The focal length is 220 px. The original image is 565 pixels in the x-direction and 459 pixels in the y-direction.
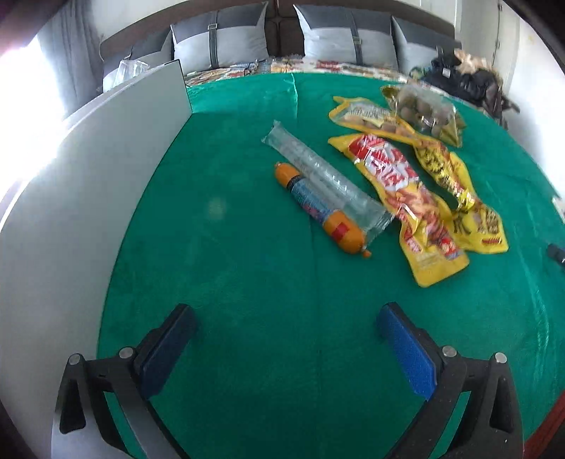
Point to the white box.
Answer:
[88,170]

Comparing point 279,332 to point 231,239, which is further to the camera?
point 231,239

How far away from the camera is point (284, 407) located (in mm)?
87

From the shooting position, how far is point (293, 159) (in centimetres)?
18.2

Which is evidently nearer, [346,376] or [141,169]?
[346,376]

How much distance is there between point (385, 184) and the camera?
0.504 ft

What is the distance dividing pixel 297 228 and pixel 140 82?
224 millimetres

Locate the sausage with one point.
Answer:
(320, 208)

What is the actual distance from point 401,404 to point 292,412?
0.196 ft

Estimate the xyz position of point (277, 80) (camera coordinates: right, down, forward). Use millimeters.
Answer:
(-18, -346, 370)

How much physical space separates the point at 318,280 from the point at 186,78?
122.4 centimetres

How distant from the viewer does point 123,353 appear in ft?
0.197

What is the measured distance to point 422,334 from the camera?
2.93 inches

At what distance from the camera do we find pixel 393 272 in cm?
12.7

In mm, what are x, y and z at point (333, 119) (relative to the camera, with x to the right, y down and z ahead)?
(47, -119, 182)

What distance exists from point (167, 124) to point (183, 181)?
4.37 inches

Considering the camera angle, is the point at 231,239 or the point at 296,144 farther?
the point at 296,144

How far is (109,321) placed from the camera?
0.366 feet

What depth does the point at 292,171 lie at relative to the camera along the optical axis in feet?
0.538
